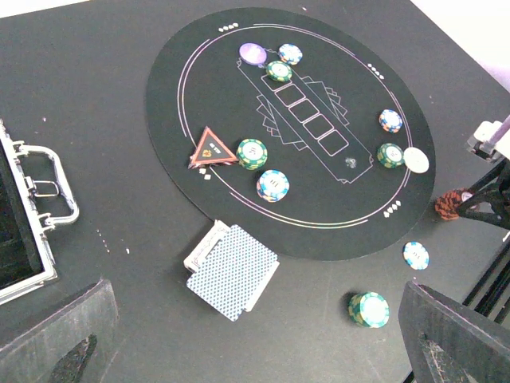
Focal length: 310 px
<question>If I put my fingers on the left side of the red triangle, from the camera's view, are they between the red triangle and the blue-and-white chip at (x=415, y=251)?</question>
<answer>No.</answer>
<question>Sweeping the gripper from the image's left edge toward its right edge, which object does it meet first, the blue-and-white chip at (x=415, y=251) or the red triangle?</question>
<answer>The red triangle.</answer>
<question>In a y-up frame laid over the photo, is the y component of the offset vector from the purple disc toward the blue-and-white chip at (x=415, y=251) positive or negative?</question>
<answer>Negative.</answer>
